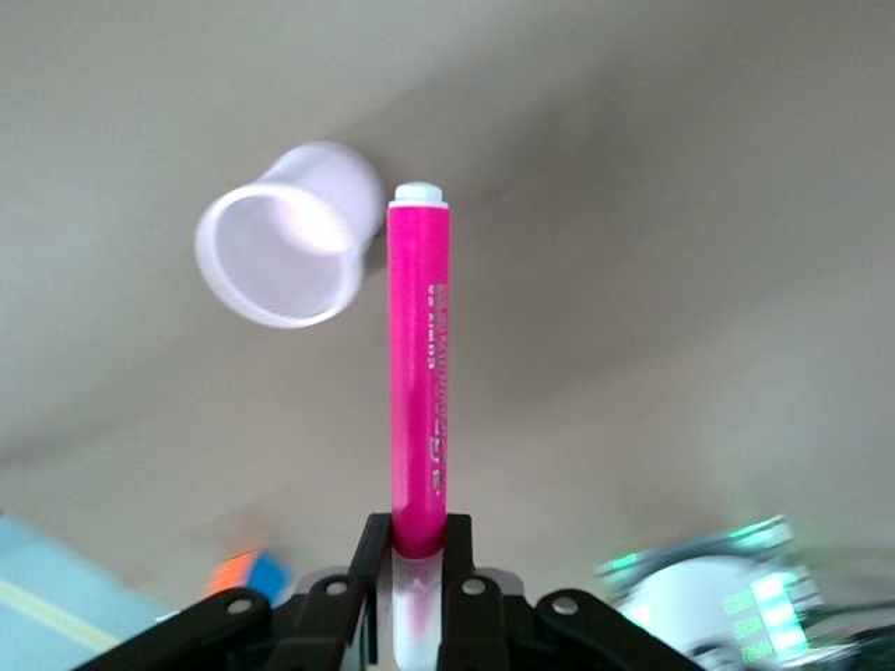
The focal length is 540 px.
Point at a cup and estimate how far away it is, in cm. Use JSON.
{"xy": [285, 253], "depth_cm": 37.6}
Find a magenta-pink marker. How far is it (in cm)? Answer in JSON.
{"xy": [420, 376], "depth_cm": 13.2}
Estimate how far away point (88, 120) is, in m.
0.364
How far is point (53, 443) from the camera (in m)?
0.556
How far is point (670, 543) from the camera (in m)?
0.591
